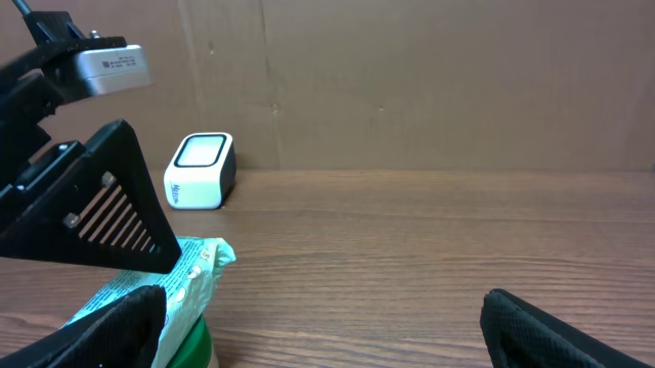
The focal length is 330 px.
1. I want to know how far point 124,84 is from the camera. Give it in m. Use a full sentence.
The distance from the camera to point 124,84 is 0.187 meters.
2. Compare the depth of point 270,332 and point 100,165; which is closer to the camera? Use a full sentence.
Comparing how far point 270,332 and point 100,165 are from the camera, the nearer is point 100,165.
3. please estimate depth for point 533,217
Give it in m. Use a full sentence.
From the lens, point 533,217 is about 0.456 meters away.
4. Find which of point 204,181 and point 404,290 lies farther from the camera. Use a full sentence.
Between point 204,181 and point 404,290, the object deeper in the scene is point 204,181.
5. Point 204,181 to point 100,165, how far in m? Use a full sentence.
Point 204,181 and point 100,165 are 0.372 meters apart.
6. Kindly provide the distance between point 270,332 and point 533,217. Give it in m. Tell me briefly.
Straight-line distance, point 270,332 to point 533,217: 0.382 meters.
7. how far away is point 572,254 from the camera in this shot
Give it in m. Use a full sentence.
Relative to the camera, point 572,254 sits at a depth of 0.384 meters.
